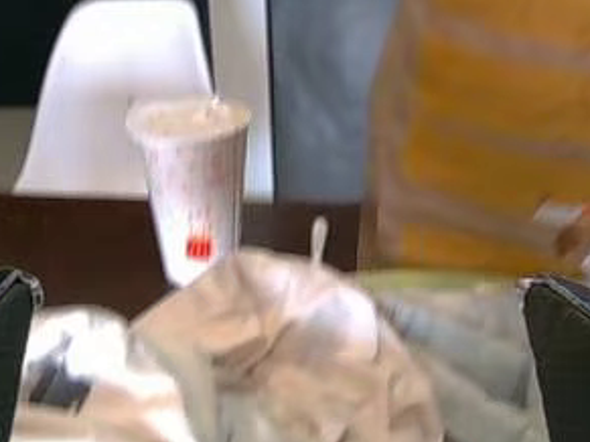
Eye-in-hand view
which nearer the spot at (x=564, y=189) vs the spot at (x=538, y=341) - The spot at (x=538, y=341).
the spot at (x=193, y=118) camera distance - 57.4 centimetres.
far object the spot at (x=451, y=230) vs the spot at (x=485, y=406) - The spot at (x=451, y=230).
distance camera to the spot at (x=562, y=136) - 36.5 centimetres.
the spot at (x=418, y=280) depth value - 41.7 centimetres.
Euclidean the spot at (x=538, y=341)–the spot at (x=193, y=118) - 48.0 centimetres.
